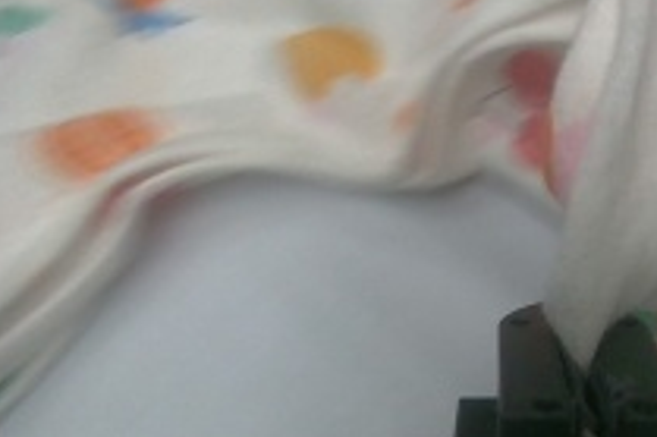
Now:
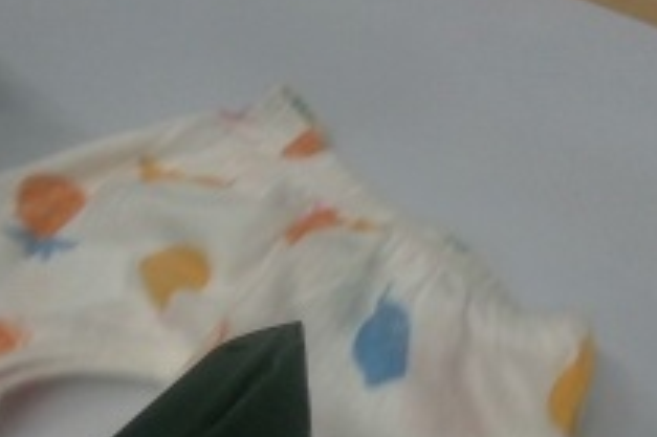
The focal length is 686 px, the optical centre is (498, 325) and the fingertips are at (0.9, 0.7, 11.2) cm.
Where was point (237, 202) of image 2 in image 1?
out of view
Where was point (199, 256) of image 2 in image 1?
[360, 38]
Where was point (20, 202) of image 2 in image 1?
out of view
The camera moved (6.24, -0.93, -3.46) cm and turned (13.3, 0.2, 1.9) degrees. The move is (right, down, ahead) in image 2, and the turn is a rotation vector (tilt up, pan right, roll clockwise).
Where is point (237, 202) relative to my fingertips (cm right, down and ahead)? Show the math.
Match in image 1: out of view, so can't triangulate
Depth by eye ~ 24.9 cm
Right of the camera = (x - centre x) * depth / focal length = (237 - 498) * 24.9 / 686 = -9.5 cm
Down from the camera = (y - centre y) * depth / focal length = (202 - 325) * 24.9 / 686 = -4.5 cm
Offset = (right, down, depth) - fingertips = (-9.5, -4.5, 24.9) - (0.9, 0.7, 11.2) = (-10.4, -5.2, 13.7) cm
Between the fingers? no
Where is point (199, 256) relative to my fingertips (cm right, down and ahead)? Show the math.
Match in image 1: (360, 38)
Lens distortion: small
With the camera's turn undone = (360, 38) rotated by (-13.3, -0.2, -1.9) degrees = (360, 216)
Disparity in x = 360 - 199 = 161 px
Pixels from centre = 360 - 498 = -138 px
Depth = (focal length * move right - pixels from centre * move ahead) / disparity = (686 * 6.24 - (-138) * (-3.46)) / 161 = (4280.64 - 477.48) / 161 = 3803.16 / 161 = 23.6 cm
Right of the camera = (x - centre x) * depth / focal length = (199 - 498) * 23.6 / 686 = -10.3 cm
Down from the camera = (y - centre y) * depth / focal length = (256 - 325) * 23.6 / 686 = -2.4 cm
Offset = (right, down, depth) - fingertips = (-10.3, -2.4, 23.6) - (0.9, 0.7, 11.2) = (-11.2, -3.1, 12.4) cm
Between the fingers? no
